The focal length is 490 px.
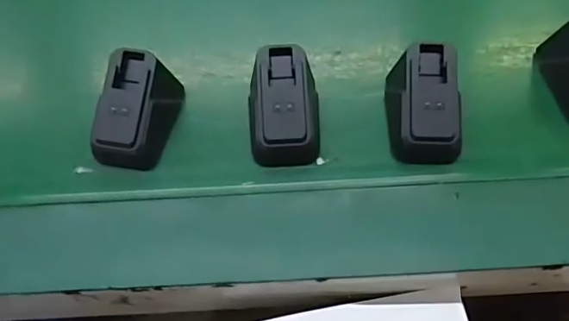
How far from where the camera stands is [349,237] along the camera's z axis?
270mm

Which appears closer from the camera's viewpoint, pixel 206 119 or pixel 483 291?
pixel 483 291

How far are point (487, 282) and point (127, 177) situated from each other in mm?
225

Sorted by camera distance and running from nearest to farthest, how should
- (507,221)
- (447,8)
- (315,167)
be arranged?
1. (507,221)
2. (315,167)
3. (447,8)

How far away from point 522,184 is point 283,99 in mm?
148

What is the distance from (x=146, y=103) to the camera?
0.293m

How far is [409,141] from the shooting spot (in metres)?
0.289

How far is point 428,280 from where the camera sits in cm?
28.4

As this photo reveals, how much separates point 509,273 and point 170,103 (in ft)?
0.760

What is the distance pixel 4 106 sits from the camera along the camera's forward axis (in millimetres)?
1034

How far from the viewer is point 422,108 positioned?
0.288 meters

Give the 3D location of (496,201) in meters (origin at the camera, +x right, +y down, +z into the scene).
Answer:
(0.121, 0.023, 0.279)

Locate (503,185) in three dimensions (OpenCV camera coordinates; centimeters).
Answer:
(12.7, 1.5, 28.4)

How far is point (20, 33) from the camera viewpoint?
3.306 ft

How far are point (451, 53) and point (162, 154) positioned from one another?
190 mm

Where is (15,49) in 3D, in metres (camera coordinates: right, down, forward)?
(-0.558, -0.229, 1.013)

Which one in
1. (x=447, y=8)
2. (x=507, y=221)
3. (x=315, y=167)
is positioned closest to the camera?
(x=507, y=221)

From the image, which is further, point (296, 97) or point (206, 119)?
point (206, 119)

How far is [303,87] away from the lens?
294 mm

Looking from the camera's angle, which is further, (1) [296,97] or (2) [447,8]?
(2) [447,8]

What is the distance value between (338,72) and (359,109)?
1.32 inches

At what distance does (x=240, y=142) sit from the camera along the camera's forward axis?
12.28 inches

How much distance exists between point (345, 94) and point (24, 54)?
923 mm
